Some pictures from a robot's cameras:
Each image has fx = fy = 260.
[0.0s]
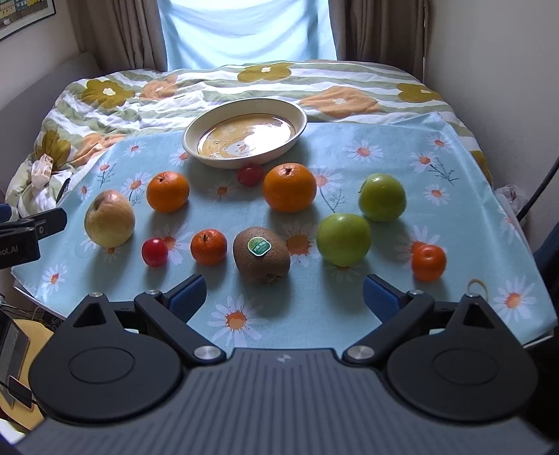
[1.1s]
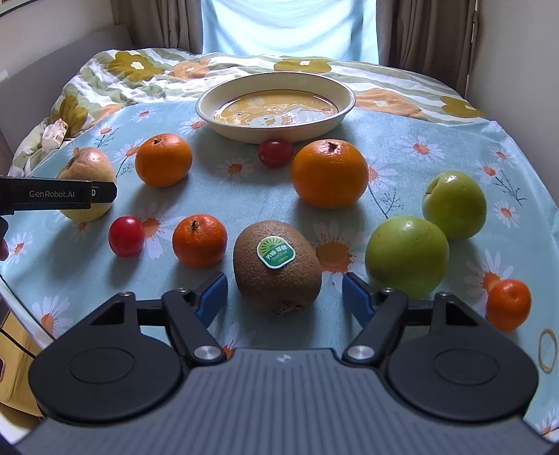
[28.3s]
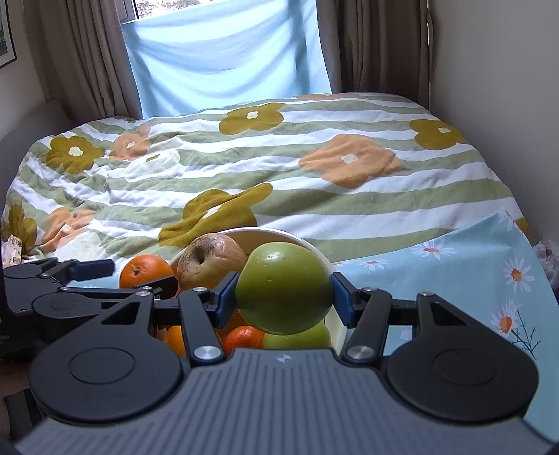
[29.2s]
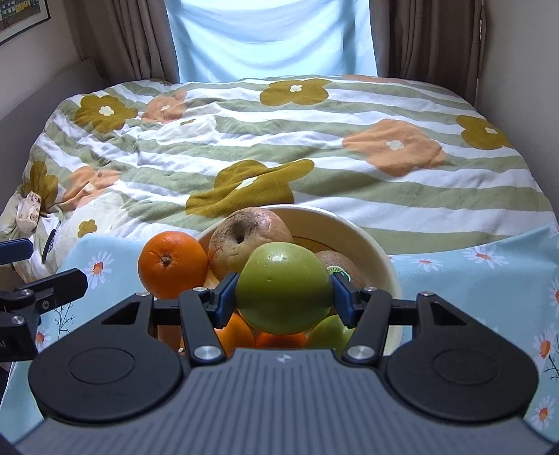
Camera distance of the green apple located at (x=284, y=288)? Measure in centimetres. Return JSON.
{"value_cm": 11.4}

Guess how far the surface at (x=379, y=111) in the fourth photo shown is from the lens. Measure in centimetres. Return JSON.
{"value_cm": 78.6}

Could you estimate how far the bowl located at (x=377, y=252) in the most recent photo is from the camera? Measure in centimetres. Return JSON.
{"value_cm": 20.7}

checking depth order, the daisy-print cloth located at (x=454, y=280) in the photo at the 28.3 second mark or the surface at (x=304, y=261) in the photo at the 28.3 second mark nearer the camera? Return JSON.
{"value": "surface at (x=304, y=261) in the photo at the 28.3 second mark"}

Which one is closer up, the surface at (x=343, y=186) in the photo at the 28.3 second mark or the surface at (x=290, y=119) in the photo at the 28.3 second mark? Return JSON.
{"value": "surface at (x=343, y=186) in the photo at the 28.3 second mark"}

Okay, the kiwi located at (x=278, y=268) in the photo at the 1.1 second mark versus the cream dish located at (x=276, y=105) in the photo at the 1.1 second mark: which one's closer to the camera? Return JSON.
{"value": "kiwi"}

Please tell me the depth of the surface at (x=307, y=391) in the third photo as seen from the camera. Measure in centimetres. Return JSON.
{"value_cm": 4.5}

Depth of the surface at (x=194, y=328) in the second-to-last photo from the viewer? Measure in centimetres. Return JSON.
{"value_cm": 6.9}

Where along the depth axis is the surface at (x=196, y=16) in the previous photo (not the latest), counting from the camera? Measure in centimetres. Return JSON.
{"value_cm": 105.2}

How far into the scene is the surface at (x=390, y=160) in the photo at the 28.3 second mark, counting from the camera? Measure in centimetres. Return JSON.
{"value_cm": 69.9}

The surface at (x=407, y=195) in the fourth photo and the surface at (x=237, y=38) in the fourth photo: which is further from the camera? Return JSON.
{"value": "surface at (x=237, y=38) in the fourth photo"}

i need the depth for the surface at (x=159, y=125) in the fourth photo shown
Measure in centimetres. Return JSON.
{"value_cm": 94.0}

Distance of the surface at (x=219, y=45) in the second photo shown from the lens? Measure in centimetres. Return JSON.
{"value_cm": 145.7}

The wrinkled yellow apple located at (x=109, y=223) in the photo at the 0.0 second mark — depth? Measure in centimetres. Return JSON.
{"value_cm": 25.8}

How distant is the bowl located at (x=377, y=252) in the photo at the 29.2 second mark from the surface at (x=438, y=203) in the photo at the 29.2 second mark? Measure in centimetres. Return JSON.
{"value_cm": 40.1}

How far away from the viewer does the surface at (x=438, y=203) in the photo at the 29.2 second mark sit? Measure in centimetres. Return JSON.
{"value_cm": 50.3}

